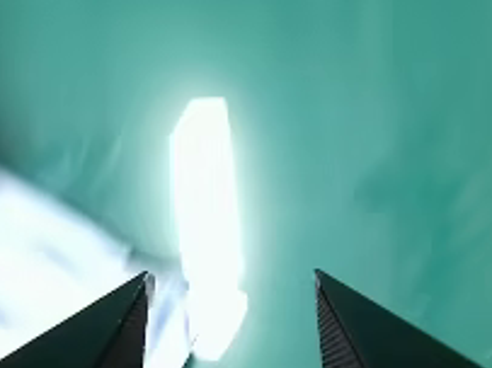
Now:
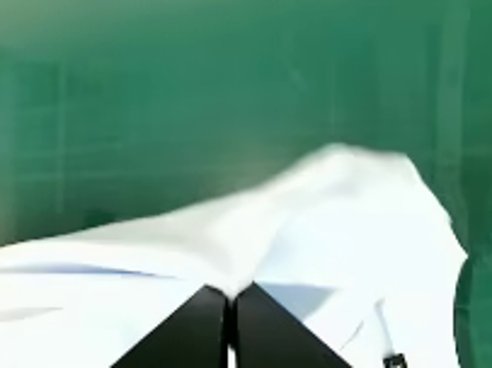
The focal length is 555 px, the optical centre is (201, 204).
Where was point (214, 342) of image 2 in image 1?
on the gripper
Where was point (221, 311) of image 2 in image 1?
on the gripper
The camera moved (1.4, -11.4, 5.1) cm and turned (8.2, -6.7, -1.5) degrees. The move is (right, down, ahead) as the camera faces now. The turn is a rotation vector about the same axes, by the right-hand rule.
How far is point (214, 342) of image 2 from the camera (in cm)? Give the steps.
Match in image 1: it moves with the camera, so can't triangulate
Estimated depth: about 11.9 cm
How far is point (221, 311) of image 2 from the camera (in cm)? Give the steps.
Match in image 1: it moves with the camera, so can't triangulate
Estimated depth: about 13.6 cm
